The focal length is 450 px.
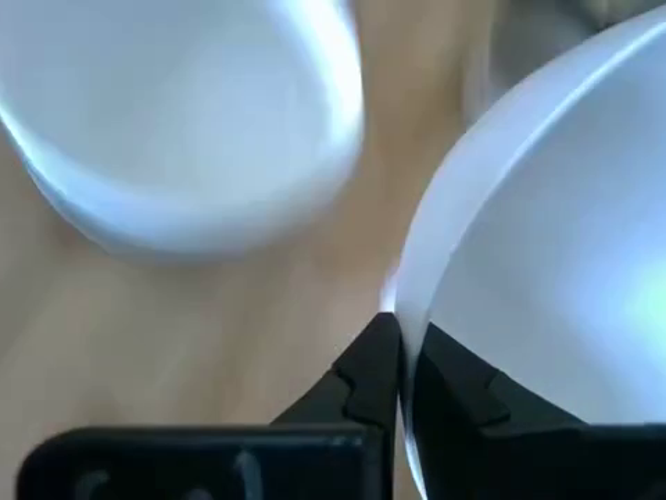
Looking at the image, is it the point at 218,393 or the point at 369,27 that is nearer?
the point at 218,393

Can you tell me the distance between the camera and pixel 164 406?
27.7 centimetres

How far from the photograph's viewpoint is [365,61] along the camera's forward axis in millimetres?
377

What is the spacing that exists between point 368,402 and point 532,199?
7.8 cm

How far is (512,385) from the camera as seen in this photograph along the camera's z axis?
67 millimetres

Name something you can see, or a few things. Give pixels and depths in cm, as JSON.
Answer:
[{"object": "white bowl", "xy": [605, 238], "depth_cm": 12.8}]

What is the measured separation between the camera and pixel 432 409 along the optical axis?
75 mm

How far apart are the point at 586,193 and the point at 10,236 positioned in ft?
0.928

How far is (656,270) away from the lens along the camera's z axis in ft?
0.439

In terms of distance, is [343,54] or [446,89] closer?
[343,54]

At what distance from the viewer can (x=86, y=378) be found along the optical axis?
0.859 ft

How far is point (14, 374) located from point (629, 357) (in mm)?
290

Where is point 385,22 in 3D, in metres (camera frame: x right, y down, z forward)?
(0.046, -0.199, 0.393)

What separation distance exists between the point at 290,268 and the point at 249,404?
0.095 metres

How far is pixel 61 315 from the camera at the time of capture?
261 mm

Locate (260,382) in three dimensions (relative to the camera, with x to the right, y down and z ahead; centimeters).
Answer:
(-4.8, 8.9, 30.3)

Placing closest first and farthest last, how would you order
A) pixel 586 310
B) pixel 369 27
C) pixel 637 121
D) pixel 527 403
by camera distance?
pixel 527 403 → pixel 637 121 → pixel 586 310 → pixel 369 27

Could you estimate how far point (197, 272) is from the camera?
0.295 metres
